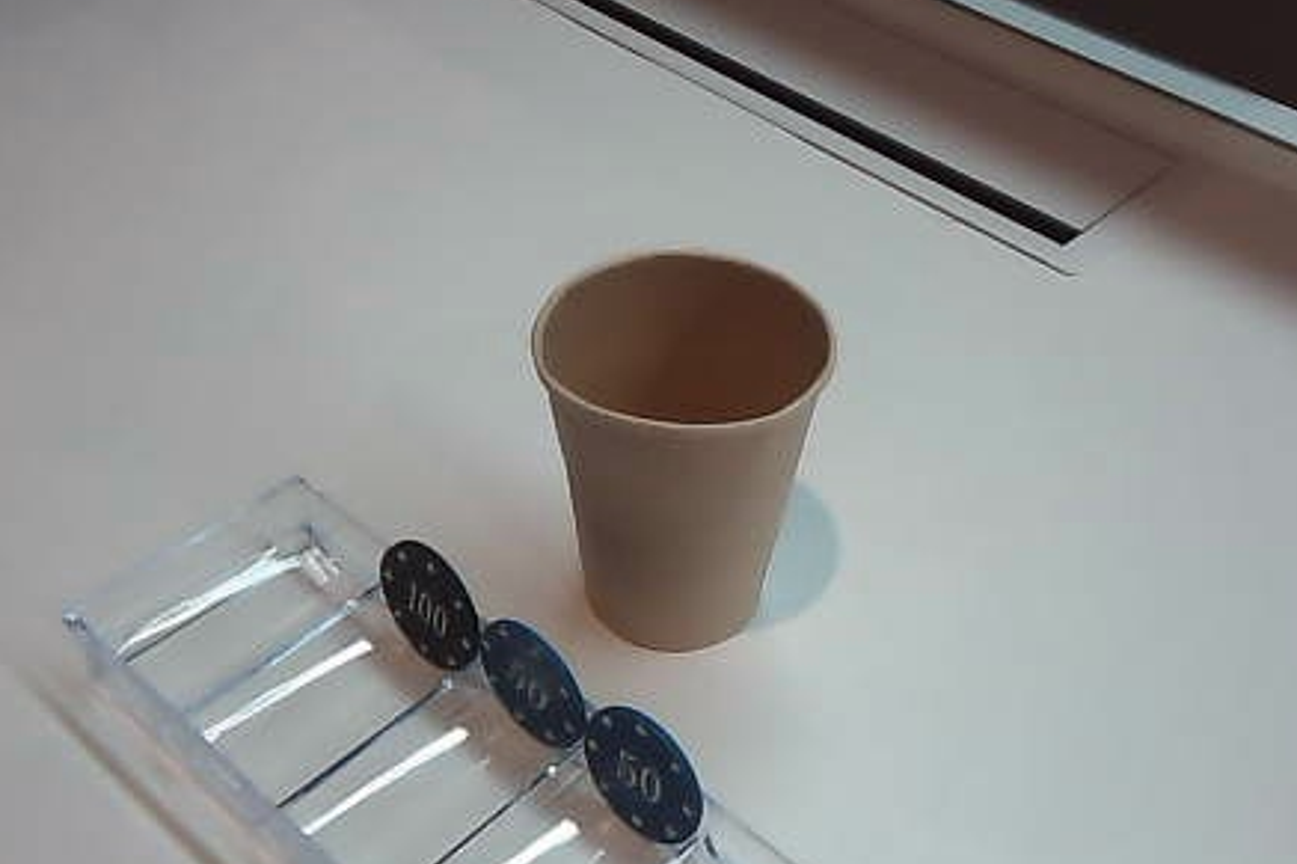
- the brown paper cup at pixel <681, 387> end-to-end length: 4.1 inches
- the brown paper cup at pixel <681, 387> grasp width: 2.5 inches
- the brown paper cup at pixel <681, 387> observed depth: 14.8 inches
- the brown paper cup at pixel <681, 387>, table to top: 3.6 inches
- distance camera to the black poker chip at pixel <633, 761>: 13.0 inches
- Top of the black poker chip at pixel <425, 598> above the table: 1.5 inches
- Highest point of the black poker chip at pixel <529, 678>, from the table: 1.5 inches
